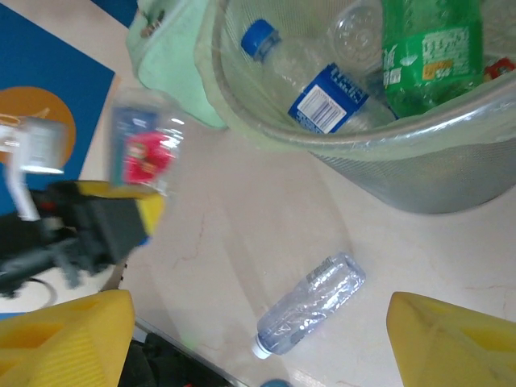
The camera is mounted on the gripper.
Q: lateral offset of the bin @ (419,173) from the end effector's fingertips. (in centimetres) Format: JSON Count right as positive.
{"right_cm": 12.3}
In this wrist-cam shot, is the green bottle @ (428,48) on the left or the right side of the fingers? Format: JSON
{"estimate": "right"}
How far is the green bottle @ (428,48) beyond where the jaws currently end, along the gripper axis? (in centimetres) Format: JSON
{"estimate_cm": 14.8}
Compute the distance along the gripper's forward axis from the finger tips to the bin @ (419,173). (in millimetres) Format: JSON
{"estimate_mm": 157}
